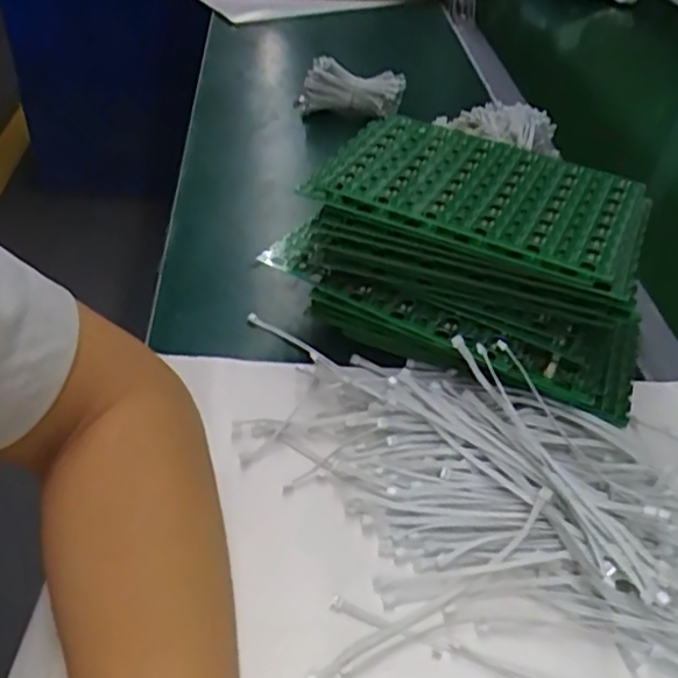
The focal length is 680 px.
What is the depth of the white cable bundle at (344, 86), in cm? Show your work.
Opposite edges: (303, 83), (399, 105)
True size ≈ 11.4 cm
Apparent size = √((399 - 303)² + (105 - 83)²) = 98 px
Distance = focal length × true size / apparent size = 680 × 11.4 / 98 = 79.1 cm
